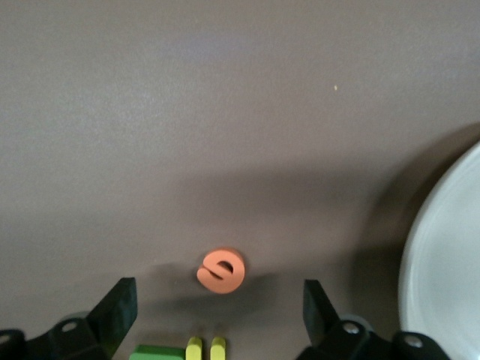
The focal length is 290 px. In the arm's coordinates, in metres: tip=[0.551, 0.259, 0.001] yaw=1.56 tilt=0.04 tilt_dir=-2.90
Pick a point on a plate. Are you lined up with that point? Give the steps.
Plate: pixel (439, 285)
Where the gripper would land: (223, 282)
Gap right in the picture: about 0.127 m
Gap up in the picture: about -0.005 m
Picture right, in the arm's axes = (cos(yaw), sin(yaw)) = (cos(1.56), sin(1.56)) = (0.011, 1.000)
Picture up, in the arm's axes = (-sin(yaw), cos(yaw)) = (-1.000, 0.011)
Move = gap right * picture right + gap up * picture up = 0.127 * (0.011, 1.000) + (-0.005) * (-1.000, 0.011) = (0.006, 0.127) m
Target = tip + move = (0.551, 0.259) + (0.006, 0.127) = (0.557, 0.386) m
Distance to move = sqrt(0.006^2 + 0.127^2) = 0.127 m
Lined up (within 0.02 m)? 0.127 >= 0.02, so no
